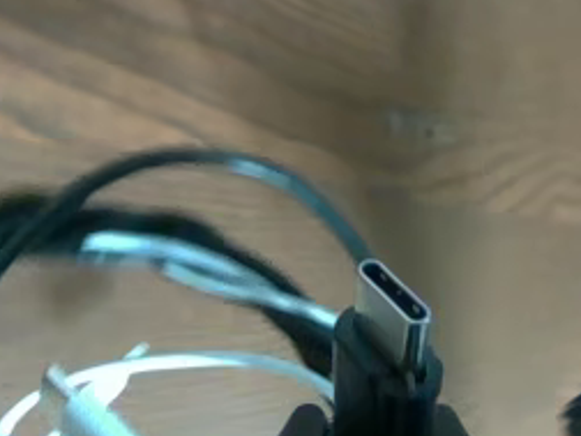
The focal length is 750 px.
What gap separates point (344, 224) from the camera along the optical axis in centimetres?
39.9

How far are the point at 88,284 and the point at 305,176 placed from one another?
0.129 meters

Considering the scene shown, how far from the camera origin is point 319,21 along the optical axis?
0.374m

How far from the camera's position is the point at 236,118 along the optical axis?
0.345 meters

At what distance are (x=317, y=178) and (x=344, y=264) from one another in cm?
5.9

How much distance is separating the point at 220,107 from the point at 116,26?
62 mm

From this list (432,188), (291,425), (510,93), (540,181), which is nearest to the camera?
(291,425)

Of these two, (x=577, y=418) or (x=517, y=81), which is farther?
(x=517, y=81)

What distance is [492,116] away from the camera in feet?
1.734

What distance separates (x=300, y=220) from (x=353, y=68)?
8.7cm

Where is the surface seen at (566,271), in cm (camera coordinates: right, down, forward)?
(26.1, 5.0, 68.7)

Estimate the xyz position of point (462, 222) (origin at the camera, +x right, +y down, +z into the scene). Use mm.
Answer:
(122, 3, 519)

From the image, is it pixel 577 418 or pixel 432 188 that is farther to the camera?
pixel 432 188

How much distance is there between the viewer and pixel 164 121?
315 millimetres

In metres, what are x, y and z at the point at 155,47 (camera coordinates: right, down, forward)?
(-0.053, -0.069, 0.306)

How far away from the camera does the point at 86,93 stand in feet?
0.943

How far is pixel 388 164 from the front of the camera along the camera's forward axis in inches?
17.35

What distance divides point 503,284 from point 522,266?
0.111 ft

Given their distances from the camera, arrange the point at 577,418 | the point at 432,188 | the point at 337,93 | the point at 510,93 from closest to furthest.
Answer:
the point at 577,418 < the point at 337,93 < the point at 432,188 < the point at 510,93

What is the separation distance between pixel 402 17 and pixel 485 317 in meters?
0.259

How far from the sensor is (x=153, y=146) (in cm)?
31.4

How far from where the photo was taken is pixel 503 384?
0.623m

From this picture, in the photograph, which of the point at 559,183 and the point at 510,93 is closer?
the point at 510,93
